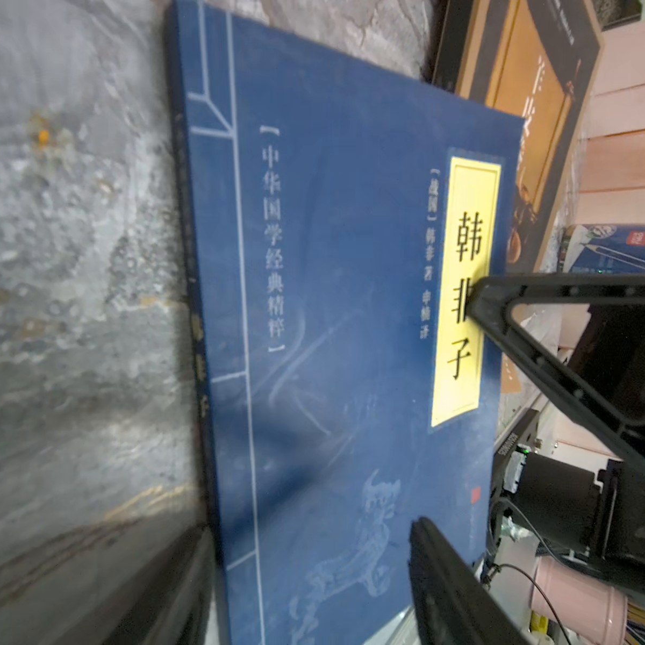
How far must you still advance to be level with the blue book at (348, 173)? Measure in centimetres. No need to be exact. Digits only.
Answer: 4
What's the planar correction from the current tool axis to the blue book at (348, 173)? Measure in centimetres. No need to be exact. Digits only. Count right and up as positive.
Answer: 1, 8
